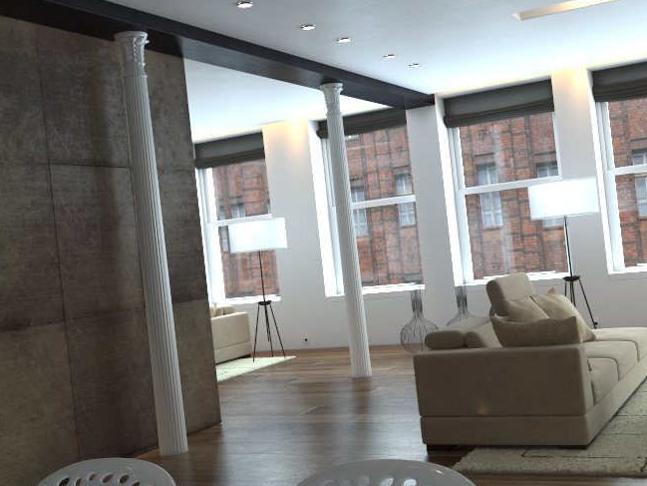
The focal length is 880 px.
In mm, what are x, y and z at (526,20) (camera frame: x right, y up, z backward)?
(1696, 1854, -7303)

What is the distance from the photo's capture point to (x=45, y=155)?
5.68m

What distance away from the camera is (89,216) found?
597 cm

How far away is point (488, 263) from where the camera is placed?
10.8m

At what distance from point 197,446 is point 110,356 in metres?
0.89

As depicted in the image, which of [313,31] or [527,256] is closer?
[313,31]

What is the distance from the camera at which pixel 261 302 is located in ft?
35.6

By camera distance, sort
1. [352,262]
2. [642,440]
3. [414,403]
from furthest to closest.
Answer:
[352,262], [414,403], [642,440]

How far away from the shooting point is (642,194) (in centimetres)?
990

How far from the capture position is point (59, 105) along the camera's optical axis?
5830mm

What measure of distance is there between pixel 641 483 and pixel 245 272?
8.77 meters

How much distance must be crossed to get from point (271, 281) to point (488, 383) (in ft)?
24.4

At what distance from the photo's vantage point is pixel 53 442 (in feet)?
18.1

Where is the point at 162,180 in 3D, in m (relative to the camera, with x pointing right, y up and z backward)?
(-1.20, 0.47, -6.69)

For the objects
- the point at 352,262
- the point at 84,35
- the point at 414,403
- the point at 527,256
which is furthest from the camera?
the point at 527,256

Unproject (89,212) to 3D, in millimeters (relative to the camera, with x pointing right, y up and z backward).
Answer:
(-1564, 207, -5971)

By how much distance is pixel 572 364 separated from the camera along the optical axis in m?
4.84

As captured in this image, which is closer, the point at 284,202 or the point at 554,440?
the point at 554,440

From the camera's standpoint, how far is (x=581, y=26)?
7719mm

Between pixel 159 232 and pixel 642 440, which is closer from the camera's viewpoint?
pixel 642 440

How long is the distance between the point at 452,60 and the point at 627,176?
2.78 m

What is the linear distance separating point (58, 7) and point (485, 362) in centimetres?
331

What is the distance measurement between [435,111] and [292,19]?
444 centimetres
